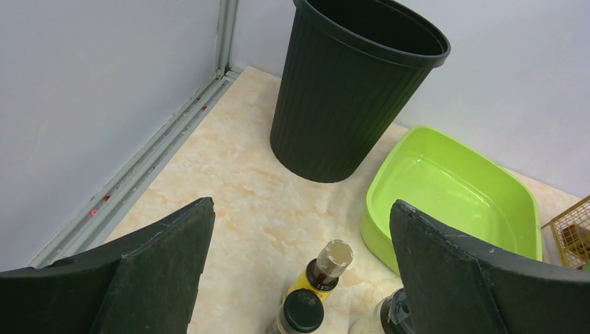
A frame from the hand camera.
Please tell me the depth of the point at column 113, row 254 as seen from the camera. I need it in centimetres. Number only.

8.1

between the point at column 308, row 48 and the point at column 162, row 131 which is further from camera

point at column 162, row 131

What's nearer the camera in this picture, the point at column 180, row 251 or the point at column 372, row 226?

point at column 180, row 251

